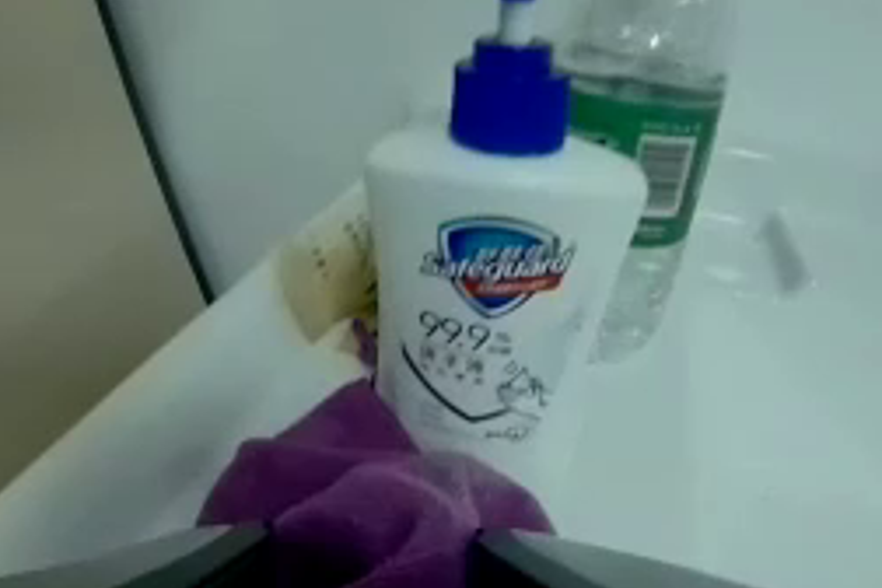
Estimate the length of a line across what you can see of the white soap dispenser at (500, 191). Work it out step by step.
Actual size ≈ 7.3 cm
Edge pixels: (374, 151), (630, 234)
Apparent size = √((630 − 374)² + (234 − 151)²) = 269 px
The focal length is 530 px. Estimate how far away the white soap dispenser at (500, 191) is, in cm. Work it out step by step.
Depth = focal length × actual size / apparent size = 530 × 7.3 / 269 = 14.4 cm
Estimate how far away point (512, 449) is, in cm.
17.6
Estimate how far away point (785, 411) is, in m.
0.21
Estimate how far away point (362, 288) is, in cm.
25.5
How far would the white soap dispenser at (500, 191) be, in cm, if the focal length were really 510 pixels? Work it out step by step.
Depth = focal length × actual size / apparent size = 510 × 7.3 / 269 = 13.8 cm
